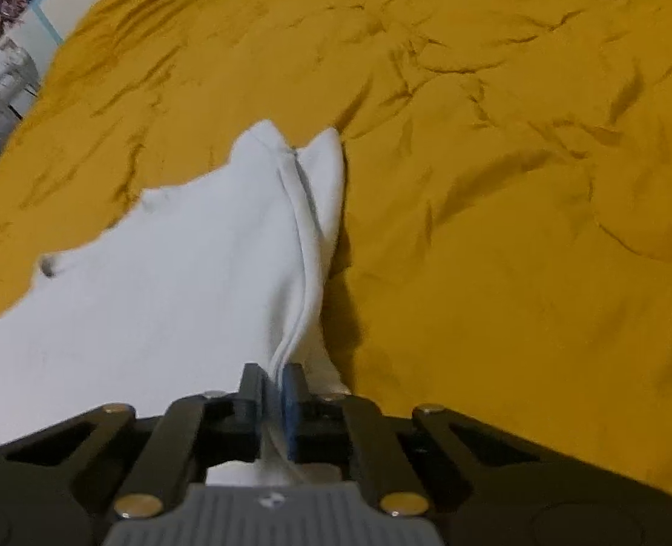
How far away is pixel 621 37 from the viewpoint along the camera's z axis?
0.249 meters

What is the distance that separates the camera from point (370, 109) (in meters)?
0.332

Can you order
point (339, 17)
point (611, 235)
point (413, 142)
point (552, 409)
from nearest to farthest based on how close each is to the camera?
1. point (552, 409)
2. point (611, 235)
3. point (413, 142)
4. point (339, 17)

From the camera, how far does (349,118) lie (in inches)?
13.55

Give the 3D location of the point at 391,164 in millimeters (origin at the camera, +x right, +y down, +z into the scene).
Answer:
(35, -68, 278)

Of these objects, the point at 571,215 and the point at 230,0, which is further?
the point at 230,0

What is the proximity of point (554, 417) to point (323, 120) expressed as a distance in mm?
295

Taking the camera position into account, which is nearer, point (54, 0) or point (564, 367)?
point (564, 367)

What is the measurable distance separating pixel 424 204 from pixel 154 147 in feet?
1.375

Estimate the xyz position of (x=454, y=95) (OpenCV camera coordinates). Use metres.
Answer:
(0.085, -0.122, 0.293)

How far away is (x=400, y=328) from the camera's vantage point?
200 millimetres

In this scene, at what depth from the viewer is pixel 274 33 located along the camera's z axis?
59.1 centimetres

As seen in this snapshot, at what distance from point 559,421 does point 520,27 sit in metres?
0.316

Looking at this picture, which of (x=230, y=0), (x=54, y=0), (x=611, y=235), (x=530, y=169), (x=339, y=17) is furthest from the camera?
(x=54, y=0)

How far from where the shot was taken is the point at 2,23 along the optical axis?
1.494 meters

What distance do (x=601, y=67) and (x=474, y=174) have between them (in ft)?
0.434

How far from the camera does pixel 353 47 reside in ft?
1.396

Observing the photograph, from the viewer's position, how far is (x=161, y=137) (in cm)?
53.8

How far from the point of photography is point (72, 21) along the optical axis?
1.568 m

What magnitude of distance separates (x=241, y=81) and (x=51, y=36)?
1.819 meters

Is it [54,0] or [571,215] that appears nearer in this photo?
[571,215]

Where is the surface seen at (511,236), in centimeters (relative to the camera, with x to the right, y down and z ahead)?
(8.3, -1.7, 20.2)

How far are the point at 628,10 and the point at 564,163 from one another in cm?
20.1
